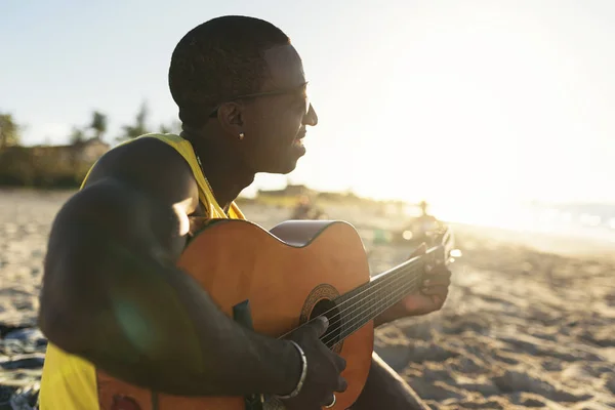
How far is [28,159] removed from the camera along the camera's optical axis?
31562 mm

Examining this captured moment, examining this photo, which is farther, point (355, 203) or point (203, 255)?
point (355, 203)

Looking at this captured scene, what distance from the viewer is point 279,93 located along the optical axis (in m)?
1.64

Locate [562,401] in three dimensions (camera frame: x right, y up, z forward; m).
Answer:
(1.78, -1.37, 2.95)

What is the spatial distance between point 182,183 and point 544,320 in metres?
5.18

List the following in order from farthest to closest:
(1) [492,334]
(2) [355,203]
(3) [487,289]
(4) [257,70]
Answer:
(2) [355,203] > (3) [487,289] > (1) [492,334] > (4) [257,70]

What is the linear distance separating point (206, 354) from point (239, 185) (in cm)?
90

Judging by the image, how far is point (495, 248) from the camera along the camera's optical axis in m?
14.6

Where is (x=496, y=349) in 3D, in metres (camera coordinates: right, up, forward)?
(1.73, -1.31, 3.86)

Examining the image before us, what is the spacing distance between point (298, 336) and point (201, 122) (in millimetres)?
869

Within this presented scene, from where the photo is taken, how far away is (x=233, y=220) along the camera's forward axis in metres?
1.22

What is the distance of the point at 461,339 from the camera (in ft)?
13.4

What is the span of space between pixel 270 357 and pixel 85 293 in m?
0.50

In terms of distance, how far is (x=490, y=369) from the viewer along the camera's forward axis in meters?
3.39

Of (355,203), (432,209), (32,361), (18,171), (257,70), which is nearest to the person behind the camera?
(257,70)

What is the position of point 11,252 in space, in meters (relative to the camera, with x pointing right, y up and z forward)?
(-4.40, -0.71, 6.29)

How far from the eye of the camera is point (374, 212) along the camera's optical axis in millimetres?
41469

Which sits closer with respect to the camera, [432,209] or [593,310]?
[593,310]

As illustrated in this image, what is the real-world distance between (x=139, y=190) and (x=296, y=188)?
35275 mm

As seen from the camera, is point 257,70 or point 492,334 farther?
point 492,334

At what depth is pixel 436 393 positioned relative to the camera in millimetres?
2963

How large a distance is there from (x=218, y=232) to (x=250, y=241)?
0.15 meters

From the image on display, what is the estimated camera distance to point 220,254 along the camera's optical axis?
1167mm
